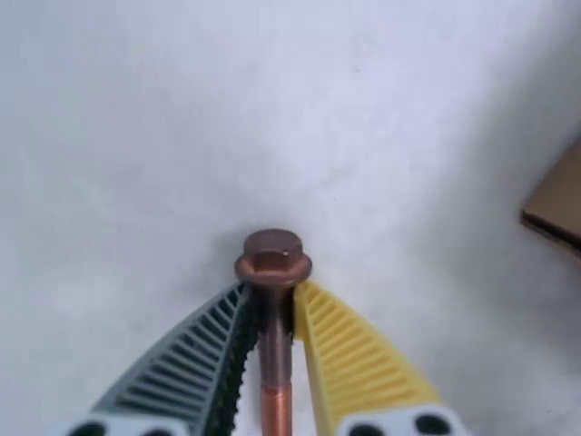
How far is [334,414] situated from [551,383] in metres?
0.10

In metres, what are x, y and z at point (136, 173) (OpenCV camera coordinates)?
(-0.045, -0.013, 0.121)

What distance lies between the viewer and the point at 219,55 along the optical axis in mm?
113

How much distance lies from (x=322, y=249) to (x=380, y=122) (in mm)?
42

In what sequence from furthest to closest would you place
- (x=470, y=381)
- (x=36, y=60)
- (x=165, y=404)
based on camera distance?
(x=470, y=381), (x=36, y=60), (x=165, y=404)

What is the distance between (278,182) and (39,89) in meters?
0.07

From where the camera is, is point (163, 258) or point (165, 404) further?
point (163, 258)

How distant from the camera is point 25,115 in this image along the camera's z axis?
116 mm

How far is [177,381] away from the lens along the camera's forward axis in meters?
0.09

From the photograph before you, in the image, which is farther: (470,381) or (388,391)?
(470,381)

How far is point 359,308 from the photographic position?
0.435 ft

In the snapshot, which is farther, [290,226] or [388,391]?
[290,226]

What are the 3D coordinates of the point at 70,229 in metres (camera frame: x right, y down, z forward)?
(-0.067, 0.003, 0.124)

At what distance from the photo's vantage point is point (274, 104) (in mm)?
117

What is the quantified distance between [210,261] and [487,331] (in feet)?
0.31

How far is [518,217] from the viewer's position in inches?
4.97

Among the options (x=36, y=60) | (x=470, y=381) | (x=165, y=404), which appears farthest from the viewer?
(x=470, y=381)

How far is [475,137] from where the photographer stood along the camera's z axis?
120mm

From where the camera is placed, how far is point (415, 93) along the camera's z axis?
116 mm

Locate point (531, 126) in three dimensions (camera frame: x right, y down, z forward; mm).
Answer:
(70, -27, 119)

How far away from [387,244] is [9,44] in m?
0.12

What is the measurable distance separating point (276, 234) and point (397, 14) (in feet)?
0.23

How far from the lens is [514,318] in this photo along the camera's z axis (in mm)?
134
